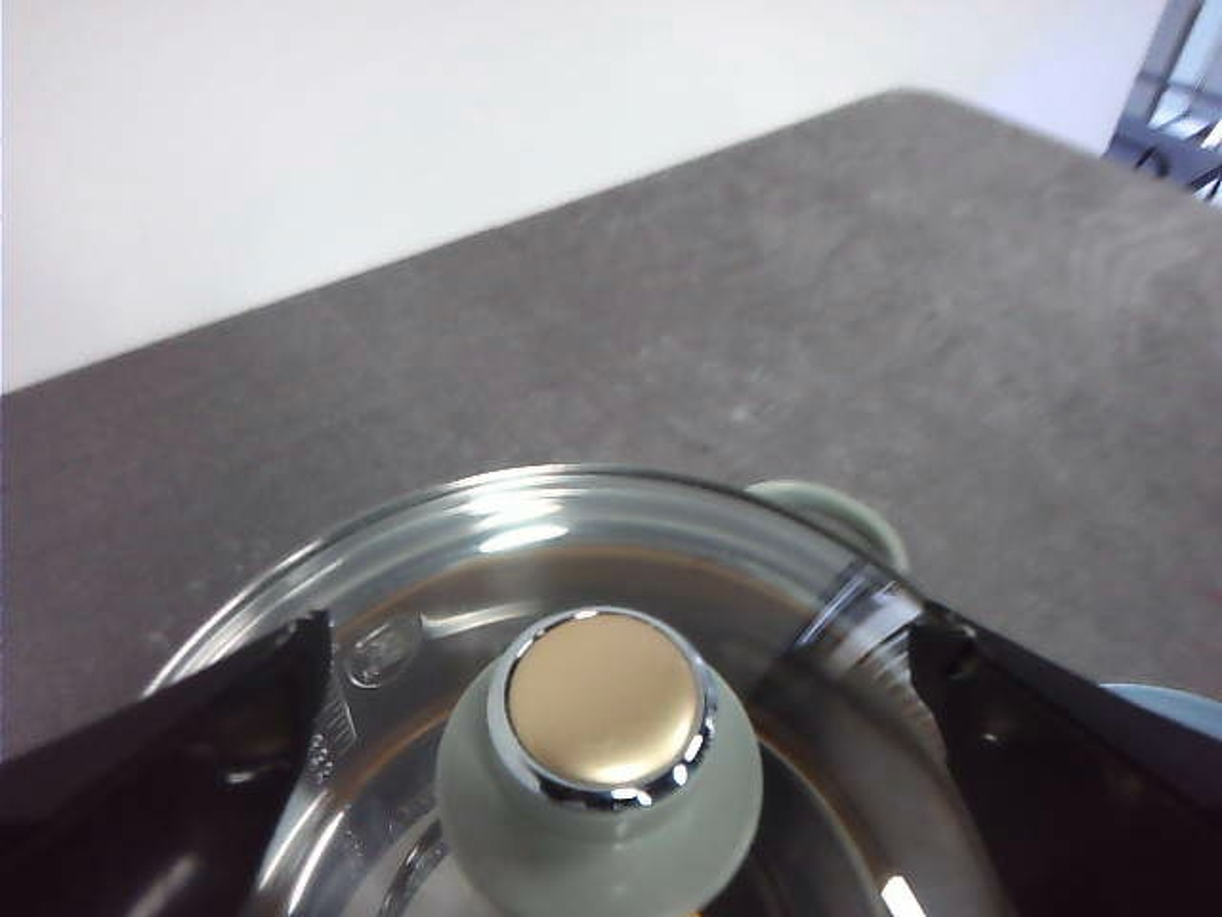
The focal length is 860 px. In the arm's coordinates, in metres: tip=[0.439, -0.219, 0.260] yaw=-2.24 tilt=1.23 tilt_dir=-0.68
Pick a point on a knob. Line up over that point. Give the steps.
Knob: at (600, 755)
Going straight down, the gripper lands at: (620, 814)
Error right in the picture ~ -0.004 m
Error up in the picture ~ 0.010 m
Picture right, in the arm's axes = (cos(yaw), sin(yaw)) = (cos(-2.24), sin(-2.24)) = (-0.620, -0.784)
Picture up, in the arm's axes = (-sin(yaw), cos(yaw)) = (0.784, -0.620)
Move = error right * picture right + error up * picture up = -0.004 * (-0.620, -0.784) + 0.010 * (0.784, -0.620) = (0.010, -0.003) m
Goal = tip + move = (0.439, -0.219) + (0.010, -0.003) = (0.449, -0.222) m
Distance to move = sqrt(0.010**2 + (-0.003)**2) = 0.010 m
Lined up before the move (within 0.02 m)? 0.010 < 0.02, so yes
